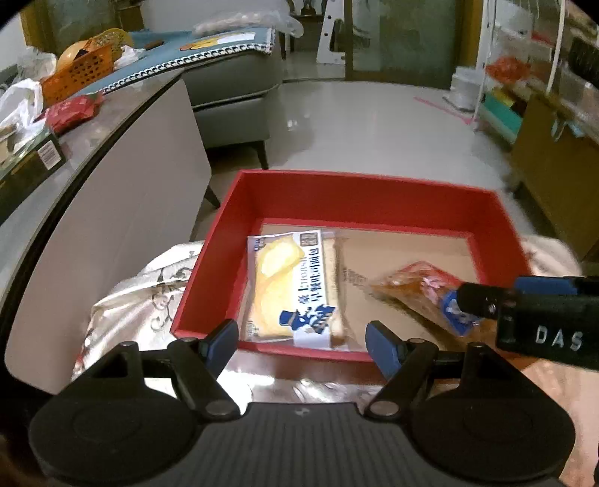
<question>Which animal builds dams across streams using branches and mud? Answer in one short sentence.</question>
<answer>Beavers build dams from branches and mud.</answer>
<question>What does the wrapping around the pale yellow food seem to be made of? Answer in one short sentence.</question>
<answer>It seems to be made of clear plastic.</answer>
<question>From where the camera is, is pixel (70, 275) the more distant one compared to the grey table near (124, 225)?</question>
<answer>No</answer>
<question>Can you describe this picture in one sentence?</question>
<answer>A black gripper faces a shallow red box with two packaged food items in it, resting on a shiny pale cloth in a cluttered room.</answer>
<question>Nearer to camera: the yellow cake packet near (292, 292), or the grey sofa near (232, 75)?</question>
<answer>yellow cake packet</answer>
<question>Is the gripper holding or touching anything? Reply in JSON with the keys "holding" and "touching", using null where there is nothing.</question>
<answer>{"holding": null, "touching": null}</answer>
